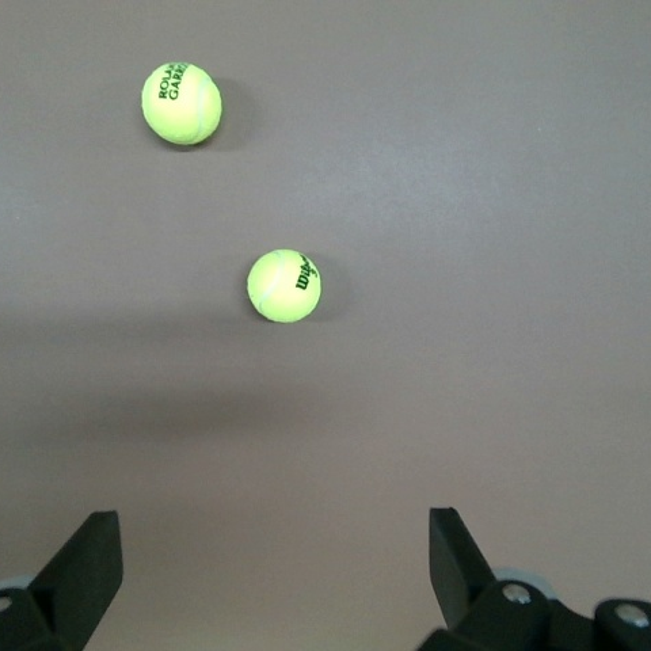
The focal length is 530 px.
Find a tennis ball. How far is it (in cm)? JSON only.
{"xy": [181, 101], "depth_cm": 43.7}
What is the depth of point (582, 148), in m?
0.503
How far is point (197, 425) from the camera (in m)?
0.548
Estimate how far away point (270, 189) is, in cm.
51.0
